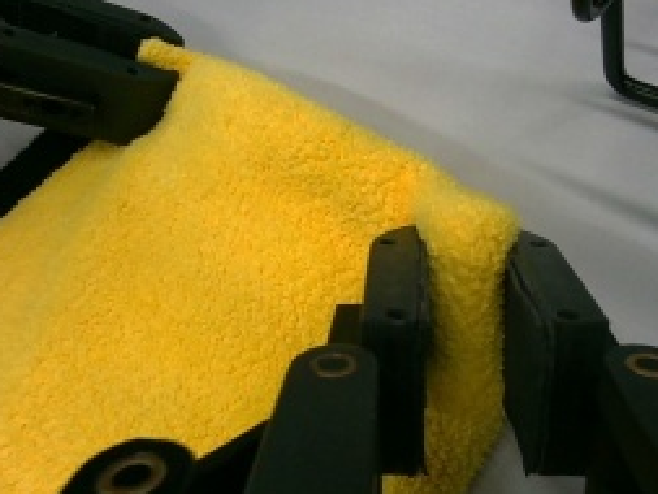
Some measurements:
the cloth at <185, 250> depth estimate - 125 mm
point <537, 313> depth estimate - 70 mm
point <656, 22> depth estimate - 122 mm
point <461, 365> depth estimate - 87 mm
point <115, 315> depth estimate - 122 mm
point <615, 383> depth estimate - 59 mm
